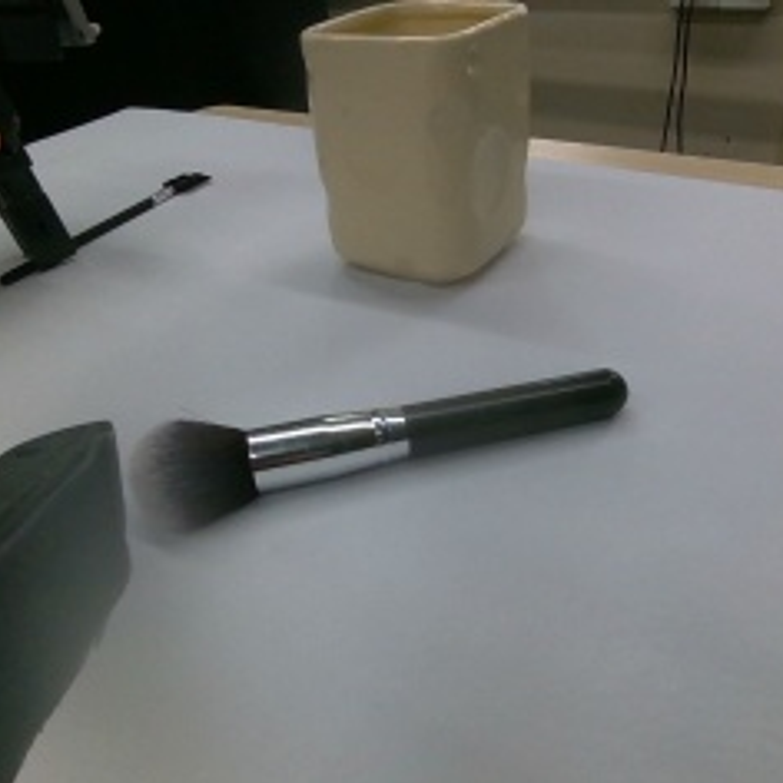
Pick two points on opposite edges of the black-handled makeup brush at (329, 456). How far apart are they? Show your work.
True size ~ 14.3 cm
Edge pixels: (135, 480), (570, 427)
Size in the image = sqrt((570 - 135)**2 + (480 - 427)**2) = 438 px
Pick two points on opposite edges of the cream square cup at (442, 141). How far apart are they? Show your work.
True size ~ 9.5 cm
Edge pixels: (316, 141), (525, 141)
Size in the image = 525 - 316 = 209 px
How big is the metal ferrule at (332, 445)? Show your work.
True size ~ 4.9 cm
Edge pixels: (250, 462), (403, 431)
Size in the image = sqrt((403 - 250)**2 + (462 - 431)**2) = 156 px
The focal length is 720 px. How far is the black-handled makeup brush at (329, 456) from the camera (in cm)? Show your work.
Depth = focal length * true size / size in the image = 720 * 14.3 / 438 = 23.5 cm
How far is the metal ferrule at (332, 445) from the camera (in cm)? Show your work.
Depth = focal length * true size / size in the image = 720 * 4.9 / 156 = 22.6 cm
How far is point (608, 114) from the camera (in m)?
1.491
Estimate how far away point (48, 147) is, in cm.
59.6
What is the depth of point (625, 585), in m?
0.194
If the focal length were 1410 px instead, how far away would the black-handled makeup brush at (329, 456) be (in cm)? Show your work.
Depth = focal length * true size / size in the image = 1410 * 14.3 / 438 = 46.0 cm
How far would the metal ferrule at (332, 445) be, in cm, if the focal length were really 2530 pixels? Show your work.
Depth = focal length * true size / size in the image = 2530 * 4.9 / 156 = 79.5 cm
